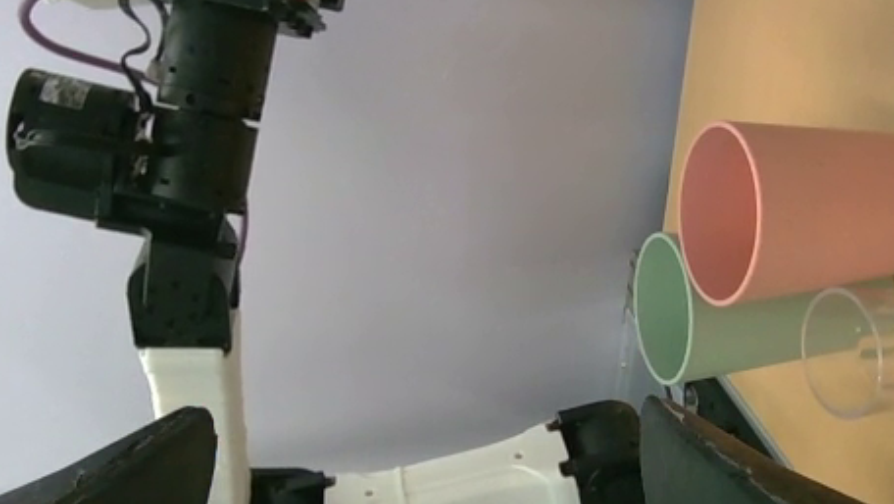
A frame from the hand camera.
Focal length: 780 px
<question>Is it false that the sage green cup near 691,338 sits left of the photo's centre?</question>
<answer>Yes.</answer>
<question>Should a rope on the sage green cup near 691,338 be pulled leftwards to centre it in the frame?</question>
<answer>Yes.</answer>
